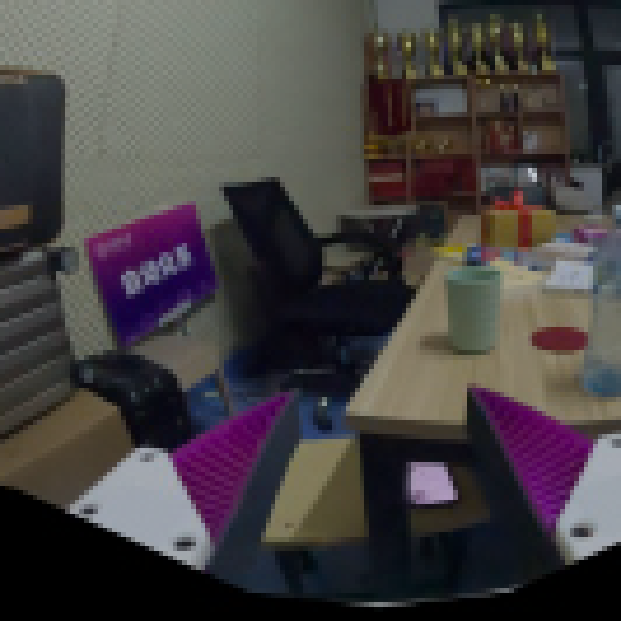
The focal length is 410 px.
The camera is separated from the purple sign at x=156, y=273 by 1.53 meters.
Checking the pale green cup at x=473, y=305 against point x=595, y=399, the one with less depth is point x=595, y=399.
From the lens, the black office chair at x=301, y=263 is about 1.95 meters away.
